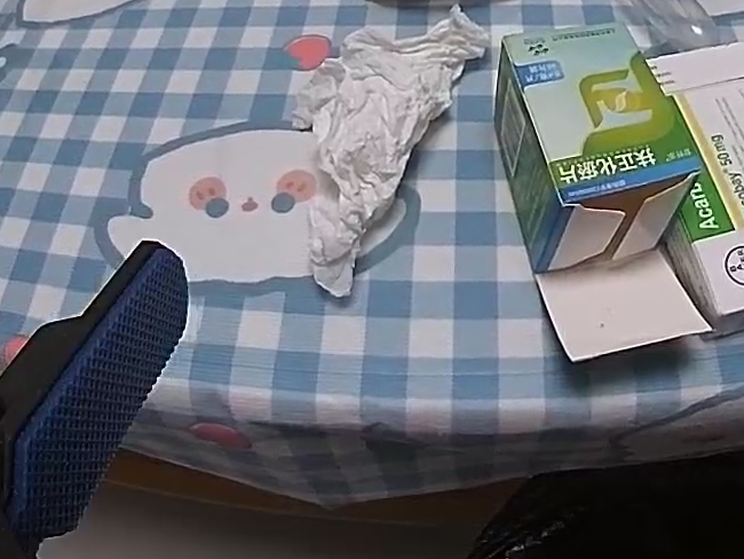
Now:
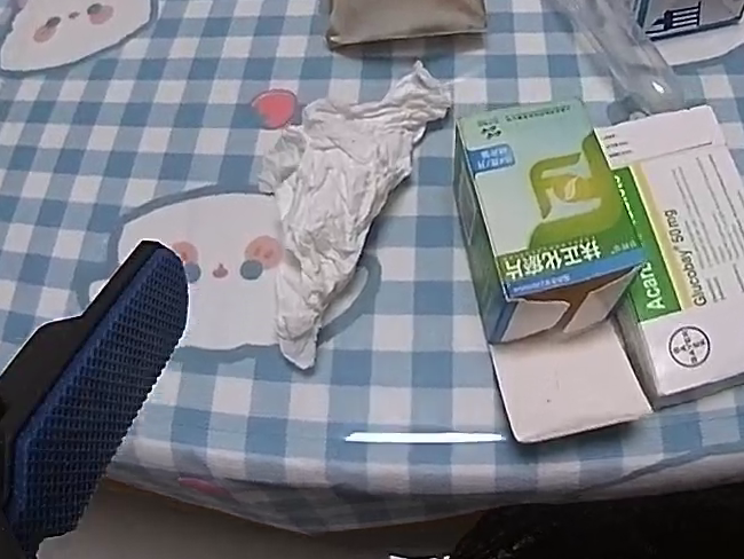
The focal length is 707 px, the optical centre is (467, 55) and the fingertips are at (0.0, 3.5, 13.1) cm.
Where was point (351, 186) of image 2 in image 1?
[393, 109]
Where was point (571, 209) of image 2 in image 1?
[623, 119]
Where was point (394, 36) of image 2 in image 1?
out of view
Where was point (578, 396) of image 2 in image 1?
[632, 321]
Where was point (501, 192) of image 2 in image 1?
[551, 103]
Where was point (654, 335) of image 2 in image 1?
[708, 253]
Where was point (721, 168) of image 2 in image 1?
out of view
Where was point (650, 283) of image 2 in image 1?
[702, 204]
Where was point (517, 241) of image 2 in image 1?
[570, 147]
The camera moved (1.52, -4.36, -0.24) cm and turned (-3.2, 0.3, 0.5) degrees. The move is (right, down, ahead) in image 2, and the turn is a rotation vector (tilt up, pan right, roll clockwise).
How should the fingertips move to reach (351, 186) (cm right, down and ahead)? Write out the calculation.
Same point in image 1: (393, 109)
Lens distortion: small
With the camera's turn undone = (393, 109) rotated by (3.2, -0.3, -0.5) degrees = (390, 70)
Disparity in y = 70 - 186 = -116 px
Pixels from centre = 70 - 55 = 15 px
Depth = (focal length * move down - pixels from centre * move ahead) / disparity = (707 * (-4.36) - 15 * (-0.24)) / (-116) = (-3082.52 - (-3.6)) / (-116) = -3078.92 / (-116) = 26.5 cm
Right of the camera = (x - centre x) * depth / focal length = (351 - 467) * 26.5 / 707 = -4.3 cm
Down from the camera = (y - centre y) * depth / focal length = (186 - 55) * 26.5 / 707 = 4.9 cm
From the fingertips = (right, down, depth) - fingertips = (-4.3, 4.9, 26.5) - (0.0, 3.5, 13.1) = (-4.3, 1.4, 13.4) cm
Between the fingers? no
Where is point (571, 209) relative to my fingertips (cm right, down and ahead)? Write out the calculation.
Same point in image 1: (623, 119)
Lens distortion: small
With the camera's turn undone = (623, 119) rotated by (3.2, -0.3, -0.5) degrees = (619, 78)
Disparity in y = 78 - 209 = -131 px
Pixels from centre = 78 - 55 = 23 px
Depth = (focal length * move down - pixels from centre * move ahead) / disparity = (707 * (-4.36) - 23 * (-0.24)) / (-131) = (-3082.52 - (-5.52)) / (-131) = -3077 / (-131) = 23.5 cm
Right of the camera = (x - centre x) * depth / focal length = (571 - 467) * 23.5 / 707 = 3.5 cm
Down from the camera = (y - centre y) * depth / focal length = (209 - 55) * 23.5 / 707 = 5.1 cm
From the fingertips = (right, down, depth) - fingertips = (3.5, 5.1, 23.5) - (0.0, 3.5, 13.1) = (3.5, 1.6, 10.4) cm
Between the fingers? no
